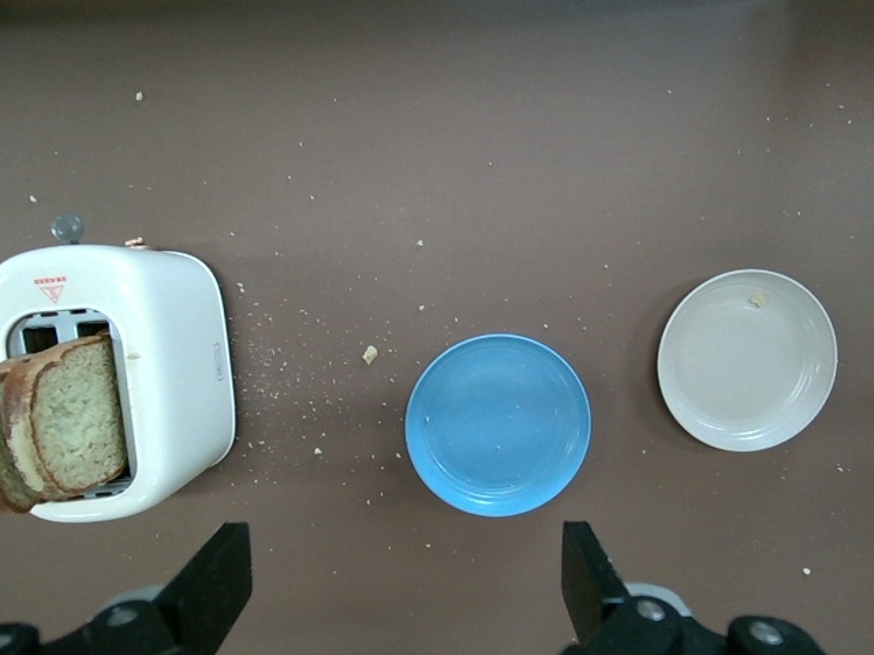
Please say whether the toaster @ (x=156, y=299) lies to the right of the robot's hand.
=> no
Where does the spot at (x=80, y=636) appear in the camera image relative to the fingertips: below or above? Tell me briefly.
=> The spot at (x=80, y=636) appears below the fingertips in the camera image.
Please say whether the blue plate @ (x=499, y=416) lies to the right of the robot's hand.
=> yes
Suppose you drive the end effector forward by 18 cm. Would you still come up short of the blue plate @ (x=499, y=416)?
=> yes
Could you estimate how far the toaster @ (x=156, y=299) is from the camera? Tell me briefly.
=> Somewhere near 42.6 cm.
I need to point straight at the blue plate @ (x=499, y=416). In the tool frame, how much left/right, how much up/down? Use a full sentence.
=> Move the gripper 7.2 cm to the right and 6.5 cm down.
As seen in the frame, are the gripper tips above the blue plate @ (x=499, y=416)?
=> No.
